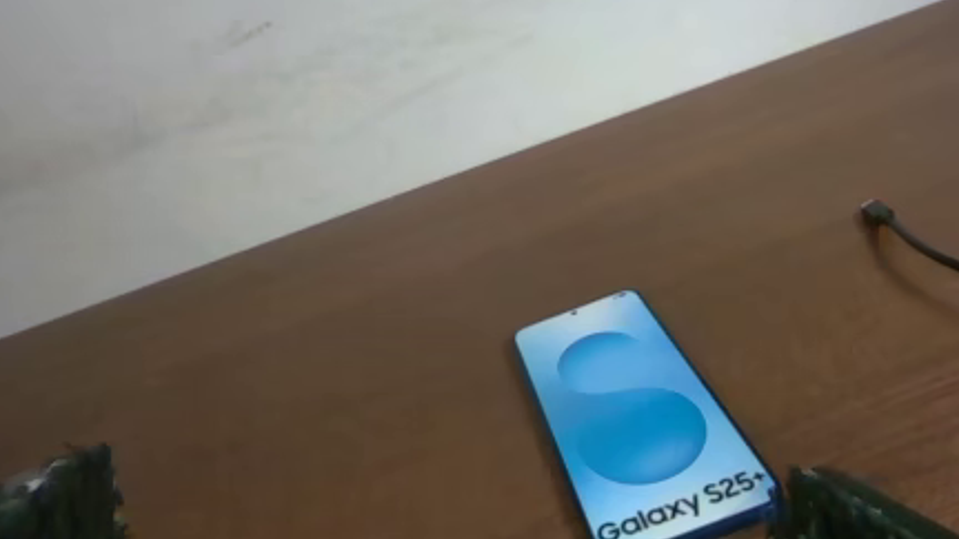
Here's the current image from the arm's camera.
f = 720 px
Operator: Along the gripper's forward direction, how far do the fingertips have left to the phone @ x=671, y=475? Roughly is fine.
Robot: 6 in
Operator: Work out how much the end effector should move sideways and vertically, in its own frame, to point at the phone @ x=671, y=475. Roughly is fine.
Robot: right by 3 in; down by 6 in
